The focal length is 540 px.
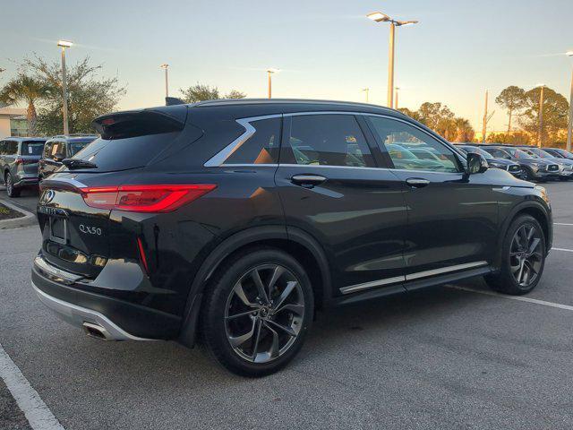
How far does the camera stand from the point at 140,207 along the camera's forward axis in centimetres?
296

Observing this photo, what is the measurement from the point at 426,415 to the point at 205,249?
4.87ft

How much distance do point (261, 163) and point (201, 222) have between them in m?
0.61

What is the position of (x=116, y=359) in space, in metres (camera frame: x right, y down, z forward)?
(-1.15, 0.98, 3.69)

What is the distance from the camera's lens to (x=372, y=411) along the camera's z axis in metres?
2.91

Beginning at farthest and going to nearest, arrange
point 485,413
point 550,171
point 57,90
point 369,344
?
1. point 57,90
2. point 550,171
3. point 369,344
4. point 485,413

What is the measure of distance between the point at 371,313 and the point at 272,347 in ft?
4.88

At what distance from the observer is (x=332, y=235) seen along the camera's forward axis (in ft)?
11.8

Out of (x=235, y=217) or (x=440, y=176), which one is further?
(x=440, y=176)

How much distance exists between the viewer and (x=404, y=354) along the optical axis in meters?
3.72

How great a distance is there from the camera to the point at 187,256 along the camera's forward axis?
301 centimetres

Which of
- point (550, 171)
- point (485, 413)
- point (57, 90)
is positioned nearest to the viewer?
point (485, 413)

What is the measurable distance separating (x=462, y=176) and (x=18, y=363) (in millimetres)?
3637

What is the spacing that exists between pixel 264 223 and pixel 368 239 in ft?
2.92

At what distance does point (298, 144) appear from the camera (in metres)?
3.64

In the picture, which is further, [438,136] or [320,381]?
[438,136]

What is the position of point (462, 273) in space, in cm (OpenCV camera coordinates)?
(147, 49, 456)

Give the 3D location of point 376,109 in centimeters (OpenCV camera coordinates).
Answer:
(69, -81, 420)

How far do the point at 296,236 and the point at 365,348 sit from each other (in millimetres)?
1047

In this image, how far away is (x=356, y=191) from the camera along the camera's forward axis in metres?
3.74

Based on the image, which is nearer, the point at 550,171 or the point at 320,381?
the point at 320,381

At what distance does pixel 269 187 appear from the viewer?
10.9 ft

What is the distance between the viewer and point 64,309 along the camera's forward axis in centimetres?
319
